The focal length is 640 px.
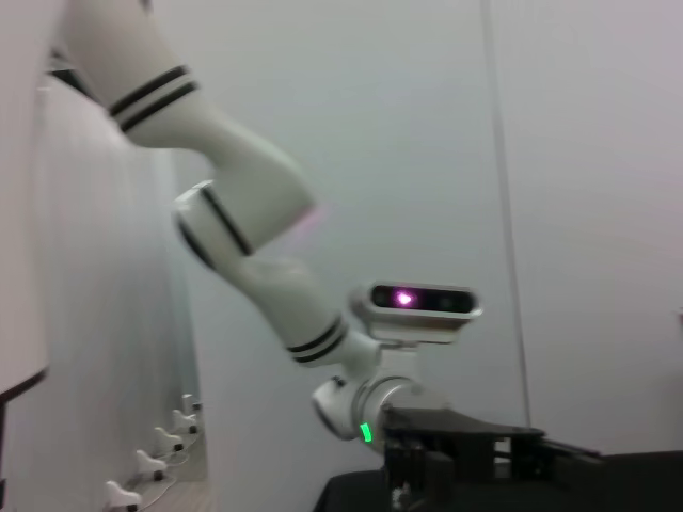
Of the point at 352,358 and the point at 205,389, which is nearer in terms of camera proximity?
the point at 352,358

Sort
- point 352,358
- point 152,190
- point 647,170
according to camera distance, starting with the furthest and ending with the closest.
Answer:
point 152,190 → point 647,170 → point 352,358

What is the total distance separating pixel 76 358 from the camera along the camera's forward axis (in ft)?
6.68

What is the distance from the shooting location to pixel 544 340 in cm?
80.6

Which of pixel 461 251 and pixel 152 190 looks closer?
pixel 461 251

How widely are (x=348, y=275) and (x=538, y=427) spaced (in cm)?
30.3

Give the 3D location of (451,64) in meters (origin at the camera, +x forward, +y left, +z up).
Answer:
(0.780, -0.124, 0.232)

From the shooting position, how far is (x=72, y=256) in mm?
2119

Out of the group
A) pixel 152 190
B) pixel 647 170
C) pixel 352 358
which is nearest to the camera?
pixel 352 358

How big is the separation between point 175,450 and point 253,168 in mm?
2304

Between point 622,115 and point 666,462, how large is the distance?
1.348 ft

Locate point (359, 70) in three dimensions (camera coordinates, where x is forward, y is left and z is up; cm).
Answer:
(78.8, -1.3, 22.7)

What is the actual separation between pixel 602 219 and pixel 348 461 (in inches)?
17.02

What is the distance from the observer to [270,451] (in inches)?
32.57

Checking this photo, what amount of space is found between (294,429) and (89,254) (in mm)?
1648

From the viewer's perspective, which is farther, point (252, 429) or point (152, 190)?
point (152, 190)

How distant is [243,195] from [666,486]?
1.812ft

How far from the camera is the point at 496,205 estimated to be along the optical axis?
0.79 m

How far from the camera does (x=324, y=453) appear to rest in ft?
2.70

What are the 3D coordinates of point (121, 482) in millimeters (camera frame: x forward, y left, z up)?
(2196, 766, -758)

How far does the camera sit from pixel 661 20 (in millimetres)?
763

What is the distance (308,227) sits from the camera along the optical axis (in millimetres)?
814

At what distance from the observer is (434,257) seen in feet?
2.64
